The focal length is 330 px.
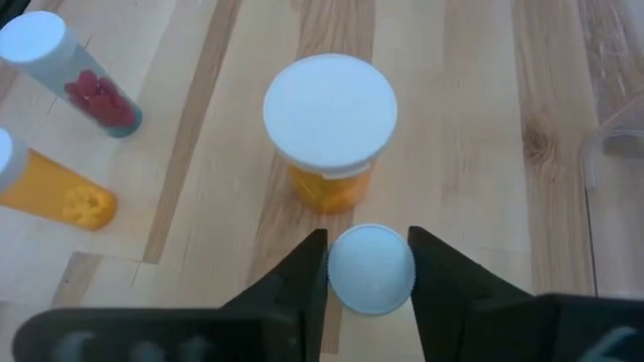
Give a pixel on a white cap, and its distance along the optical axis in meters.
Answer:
[370,270], 0.097 meters

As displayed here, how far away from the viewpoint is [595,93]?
19.2cm

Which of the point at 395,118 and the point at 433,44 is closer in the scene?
the point at 395,118

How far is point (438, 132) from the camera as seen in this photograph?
182 mm

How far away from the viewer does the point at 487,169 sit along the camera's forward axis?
17.4cm

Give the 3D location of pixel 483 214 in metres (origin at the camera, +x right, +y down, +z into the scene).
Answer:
(0.081, 0.016, 0.166)

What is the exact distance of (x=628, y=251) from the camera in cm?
15.9

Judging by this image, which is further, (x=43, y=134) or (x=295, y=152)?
(x=43, y=134)

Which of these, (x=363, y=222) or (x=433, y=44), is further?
(x=433, y=44)

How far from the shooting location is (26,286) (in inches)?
6.01

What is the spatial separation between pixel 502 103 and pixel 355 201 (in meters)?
0.108

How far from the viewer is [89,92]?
0.485 ft

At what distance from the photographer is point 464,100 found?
19.0cm

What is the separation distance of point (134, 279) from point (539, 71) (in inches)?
9.95

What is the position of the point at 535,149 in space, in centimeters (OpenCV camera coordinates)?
(11.7, -1.8, 17.9)

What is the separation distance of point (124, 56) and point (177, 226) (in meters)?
0.119

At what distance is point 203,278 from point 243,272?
0.019 metres

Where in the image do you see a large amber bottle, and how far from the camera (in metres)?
(330, 111), 0.108 metres

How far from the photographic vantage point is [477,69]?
197mm
